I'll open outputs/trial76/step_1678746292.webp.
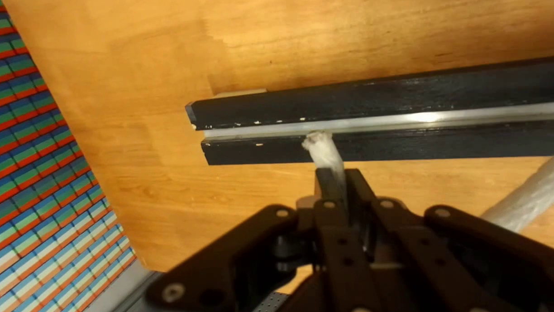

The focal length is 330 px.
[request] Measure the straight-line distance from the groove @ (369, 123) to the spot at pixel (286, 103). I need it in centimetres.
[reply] 7.0 cm
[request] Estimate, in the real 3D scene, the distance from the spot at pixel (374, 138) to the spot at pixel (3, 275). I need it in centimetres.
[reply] 76.6 cm
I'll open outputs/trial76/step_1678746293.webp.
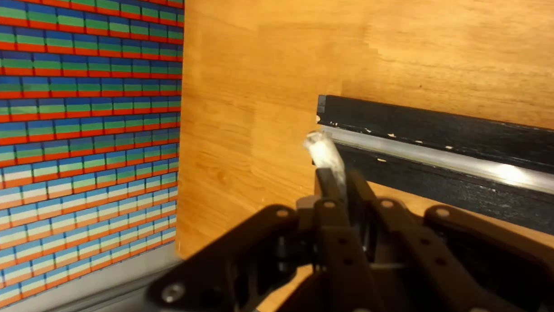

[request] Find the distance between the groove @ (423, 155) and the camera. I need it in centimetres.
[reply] 26.5 cm
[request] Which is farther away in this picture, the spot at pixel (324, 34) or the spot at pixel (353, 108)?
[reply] the spot at pixel (324, 34)
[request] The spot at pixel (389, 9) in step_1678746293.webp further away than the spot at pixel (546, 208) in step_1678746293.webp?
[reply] yes
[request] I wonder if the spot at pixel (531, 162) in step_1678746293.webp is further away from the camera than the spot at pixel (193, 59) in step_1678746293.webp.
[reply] no
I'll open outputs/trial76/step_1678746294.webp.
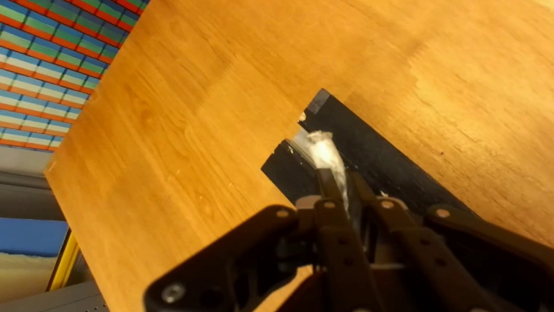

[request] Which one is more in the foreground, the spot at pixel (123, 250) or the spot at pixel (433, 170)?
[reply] the spot at pixel (433, 170)
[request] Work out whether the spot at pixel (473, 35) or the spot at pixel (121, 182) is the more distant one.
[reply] the spot at pixel (121, 182)
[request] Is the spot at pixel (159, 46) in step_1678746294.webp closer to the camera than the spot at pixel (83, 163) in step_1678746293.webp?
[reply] yes
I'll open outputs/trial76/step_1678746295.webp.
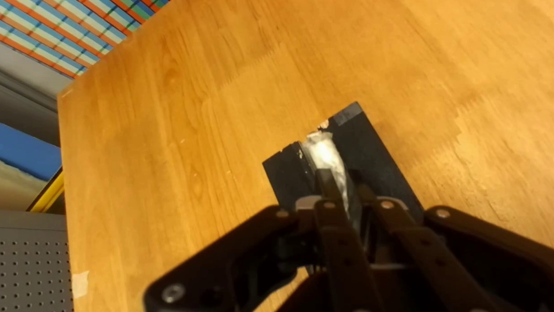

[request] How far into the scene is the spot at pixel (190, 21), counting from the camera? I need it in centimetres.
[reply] 36.5 cm
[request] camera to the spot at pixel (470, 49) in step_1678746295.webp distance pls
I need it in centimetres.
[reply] 22.2 cm
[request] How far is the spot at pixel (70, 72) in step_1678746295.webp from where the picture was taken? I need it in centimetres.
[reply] 72.0 cm
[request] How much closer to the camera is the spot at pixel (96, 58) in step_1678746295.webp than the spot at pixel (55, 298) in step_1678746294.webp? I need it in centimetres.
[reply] 15.7 cm
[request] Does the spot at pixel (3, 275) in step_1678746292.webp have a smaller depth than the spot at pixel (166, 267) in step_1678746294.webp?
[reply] no
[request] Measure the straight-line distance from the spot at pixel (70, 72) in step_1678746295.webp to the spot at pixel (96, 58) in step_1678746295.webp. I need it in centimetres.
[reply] 6.3 cm
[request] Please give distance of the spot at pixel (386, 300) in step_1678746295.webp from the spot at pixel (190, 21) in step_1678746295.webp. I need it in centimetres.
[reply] 35.9 cm
